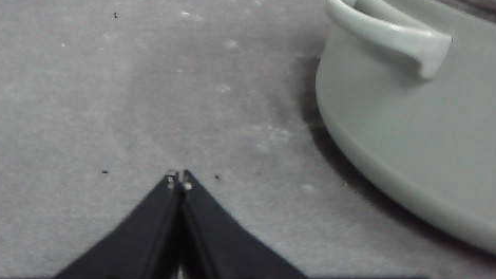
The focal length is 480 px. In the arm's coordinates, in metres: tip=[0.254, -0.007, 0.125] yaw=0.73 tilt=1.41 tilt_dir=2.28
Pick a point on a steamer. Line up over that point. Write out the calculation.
Steamer: at (424, 142)
Going straight down, the gripper lands: below the picture
Error right in the picture ≈ 0.135 m
Error up in the picture ≈ 0.103 m
Picture right, in the arm's axes = (cos(yaw), sin(yaw)) = (cos(0.73), sin(0.73)) = (0.745, 0.667)
Picture up, in the arm's axes = (-sin(yaw), cos(yaw)) = (-0.667, 0.745)
Move = error right * picture right + error up * picture up = 0.135 * (0.745, 0.667) + 0.103 * (-0.667, 0.745) = (0.032, 0.167) m
New position = tip + move = (0.254, -0.007) + (0.032, 0.167) = (0.286, 0.160) m
Distance to move = sqrt(0.032^2 + 0.167^2) = 0.170 m
Lined up before the move (within 0.02 m)? 0.170 >= 0.02, so no
